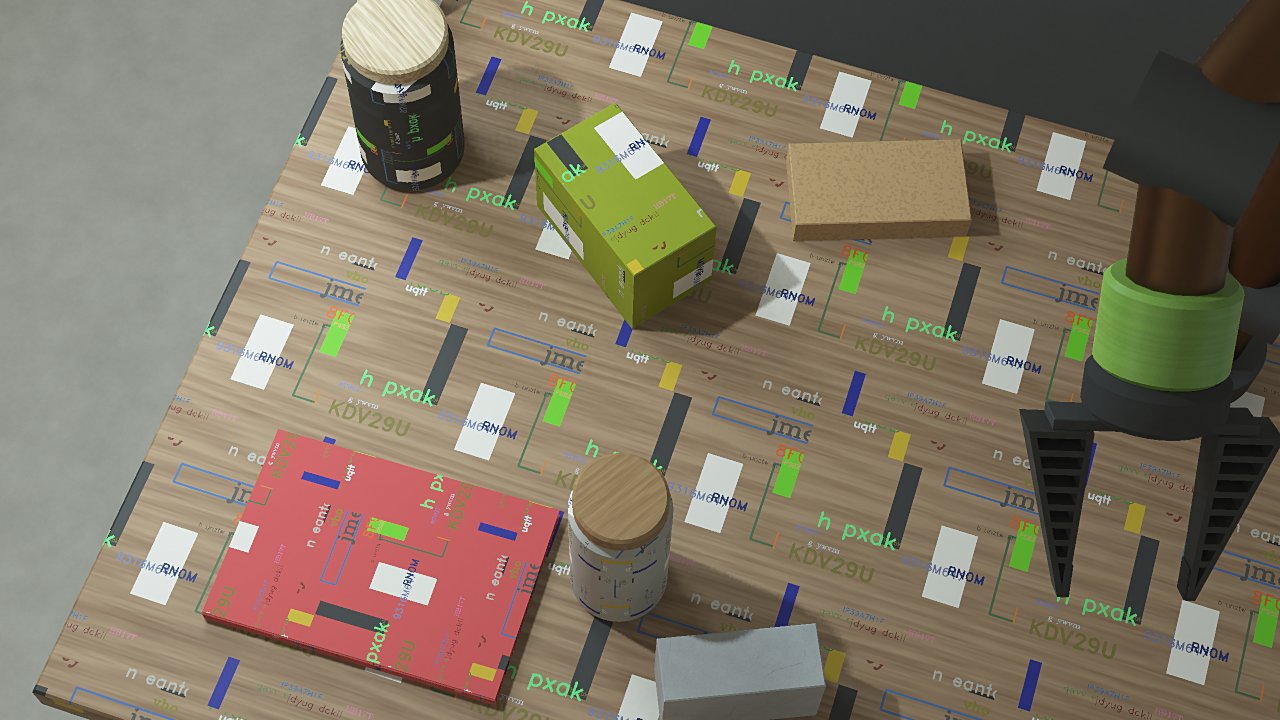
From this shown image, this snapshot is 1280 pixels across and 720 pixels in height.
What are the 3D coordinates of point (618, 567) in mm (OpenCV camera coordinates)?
(-13, 127, 1234)

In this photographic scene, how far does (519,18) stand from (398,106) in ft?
0.686

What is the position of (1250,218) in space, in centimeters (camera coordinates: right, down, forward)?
(38.0, -8.8, 125.8)

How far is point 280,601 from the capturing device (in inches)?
52.09

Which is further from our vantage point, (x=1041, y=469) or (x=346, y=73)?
(x=346, y=73)

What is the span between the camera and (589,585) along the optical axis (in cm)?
128.2

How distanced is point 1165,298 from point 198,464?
703 millimetres

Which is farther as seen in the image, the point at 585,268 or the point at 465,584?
the point at 585,268

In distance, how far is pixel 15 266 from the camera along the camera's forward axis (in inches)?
87.88

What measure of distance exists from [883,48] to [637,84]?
60.2 centimetres

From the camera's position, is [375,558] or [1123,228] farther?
[1123,228]

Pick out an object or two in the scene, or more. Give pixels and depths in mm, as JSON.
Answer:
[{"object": "book", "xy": [383, 566], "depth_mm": 1335}, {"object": "block", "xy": [740, 674], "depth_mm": 1251}]

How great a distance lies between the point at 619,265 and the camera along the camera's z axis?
1372mm

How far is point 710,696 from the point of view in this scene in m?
1.245

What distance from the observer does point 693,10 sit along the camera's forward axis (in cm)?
210.3

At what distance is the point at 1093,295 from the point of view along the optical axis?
1.447 metres

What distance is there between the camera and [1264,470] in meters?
1.002

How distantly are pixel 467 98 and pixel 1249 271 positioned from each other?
581 millimetres
